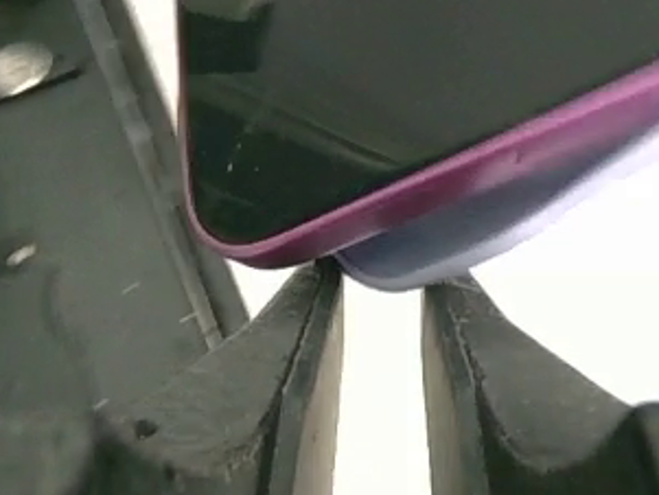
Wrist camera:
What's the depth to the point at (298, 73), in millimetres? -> 100 mm.
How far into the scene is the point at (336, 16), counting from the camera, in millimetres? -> 98 mm.
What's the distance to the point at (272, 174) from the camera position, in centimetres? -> 10.0 cm.
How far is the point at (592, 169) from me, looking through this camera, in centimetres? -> 8.8 cm.
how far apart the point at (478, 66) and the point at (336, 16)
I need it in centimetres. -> 2.0 cm.
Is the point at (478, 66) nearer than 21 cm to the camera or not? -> Yes.
